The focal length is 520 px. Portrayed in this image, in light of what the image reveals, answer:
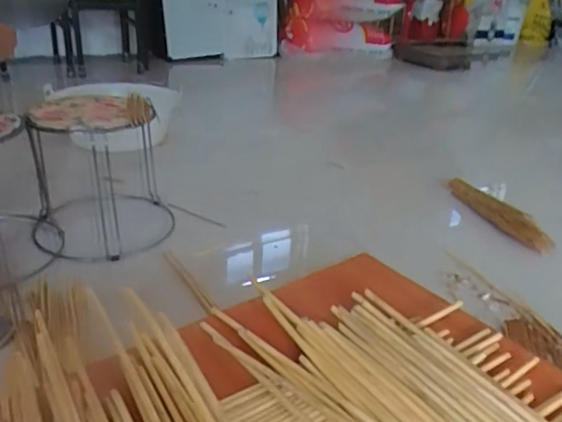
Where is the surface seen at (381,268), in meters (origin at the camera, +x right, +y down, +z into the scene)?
(0.159, 0.090, 0.821)

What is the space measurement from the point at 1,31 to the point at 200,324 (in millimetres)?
601

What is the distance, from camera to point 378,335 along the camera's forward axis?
2.130ft

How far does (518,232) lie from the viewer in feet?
4.71

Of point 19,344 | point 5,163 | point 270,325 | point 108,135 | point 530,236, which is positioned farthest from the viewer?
point 530,236

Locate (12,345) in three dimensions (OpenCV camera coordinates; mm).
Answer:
(-487, 245, 947)

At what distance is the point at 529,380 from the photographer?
2.012 ft

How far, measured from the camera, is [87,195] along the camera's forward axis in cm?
142.3

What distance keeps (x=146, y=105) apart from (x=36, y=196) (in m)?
0.38

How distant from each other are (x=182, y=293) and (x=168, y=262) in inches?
3.21

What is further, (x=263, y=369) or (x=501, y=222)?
(x=501, y=222)

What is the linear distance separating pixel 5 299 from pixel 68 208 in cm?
31.1

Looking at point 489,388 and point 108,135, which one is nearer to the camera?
point 489,388

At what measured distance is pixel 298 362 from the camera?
2.010 ft

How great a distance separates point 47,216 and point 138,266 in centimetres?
29.7

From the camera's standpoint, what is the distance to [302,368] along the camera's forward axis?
59.4 centimetres

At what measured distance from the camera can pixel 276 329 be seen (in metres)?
0.66

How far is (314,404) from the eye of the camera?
55.5cm

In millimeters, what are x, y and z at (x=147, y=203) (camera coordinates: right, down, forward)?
(-375, -20, 1459)

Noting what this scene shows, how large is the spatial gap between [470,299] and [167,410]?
0.88 metres

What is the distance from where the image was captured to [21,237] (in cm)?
130.5

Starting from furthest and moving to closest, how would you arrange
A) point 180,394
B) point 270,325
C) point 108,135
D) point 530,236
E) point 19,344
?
point 530,236, point 108,135, point 19,344, point 270,325, point 180,394

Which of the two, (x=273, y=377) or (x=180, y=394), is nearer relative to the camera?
(x=180, y=394)
